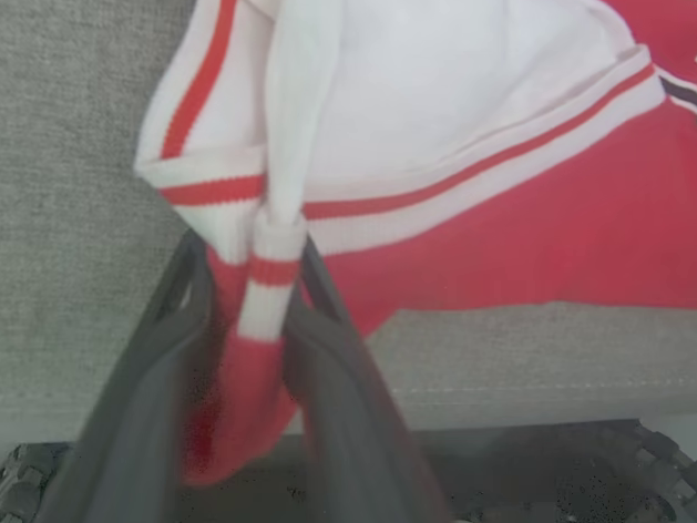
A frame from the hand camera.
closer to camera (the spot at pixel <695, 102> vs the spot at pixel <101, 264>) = The spot at pixel <101, 264>
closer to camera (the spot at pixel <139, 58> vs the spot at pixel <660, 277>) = The spot at pixel <139, 58>
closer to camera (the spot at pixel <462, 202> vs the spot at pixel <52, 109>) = The spot at pixel <52, 109>
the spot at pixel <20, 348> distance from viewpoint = 13 centimetres
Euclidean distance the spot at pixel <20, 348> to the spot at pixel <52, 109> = 6 centimetres
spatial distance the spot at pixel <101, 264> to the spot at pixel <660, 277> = 17 centimetres
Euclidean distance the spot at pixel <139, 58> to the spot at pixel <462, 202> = 9 centimetres
